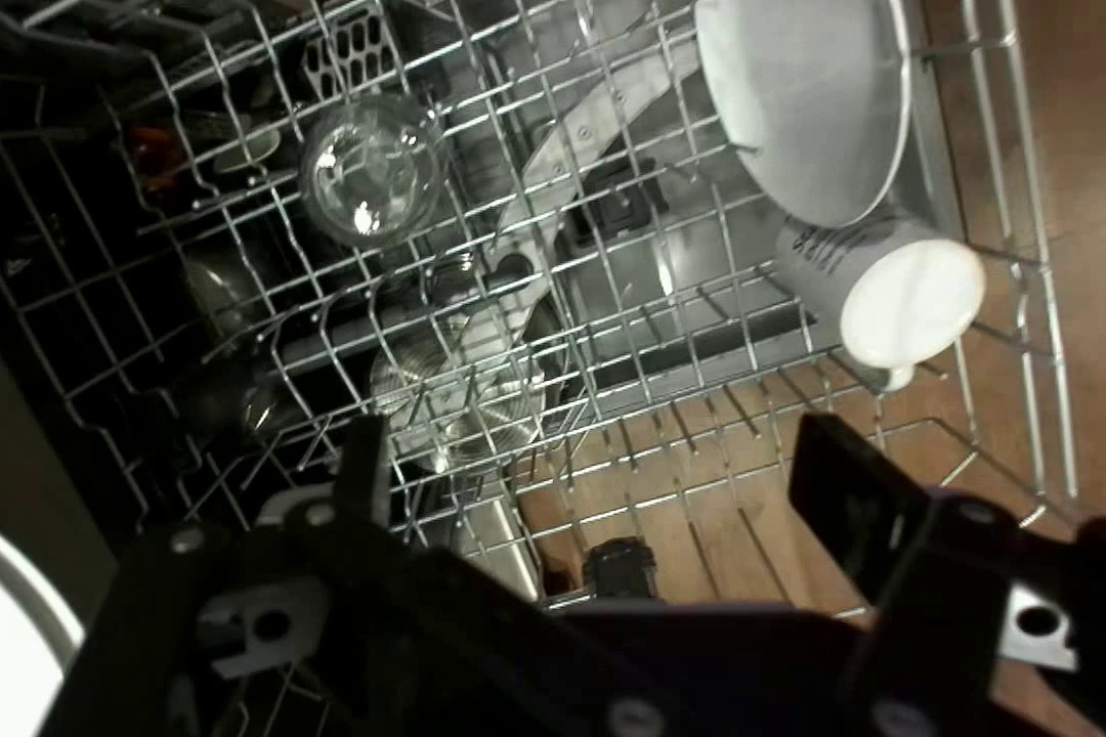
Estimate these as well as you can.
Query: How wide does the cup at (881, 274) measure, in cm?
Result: Just about 8.2 cm.
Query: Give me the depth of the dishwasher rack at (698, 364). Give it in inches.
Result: Its depth is about 22.7 in.
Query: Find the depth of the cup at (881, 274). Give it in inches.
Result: Roughly 16.7 in.
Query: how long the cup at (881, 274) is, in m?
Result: It's about 0.124 m long.
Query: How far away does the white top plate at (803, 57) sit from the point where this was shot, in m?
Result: The camera is 0.389 m from the white top plate at (803, 57).
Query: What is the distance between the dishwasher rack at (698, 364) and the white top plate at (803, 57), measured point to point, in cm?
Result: The distance is about 24.5 cm.
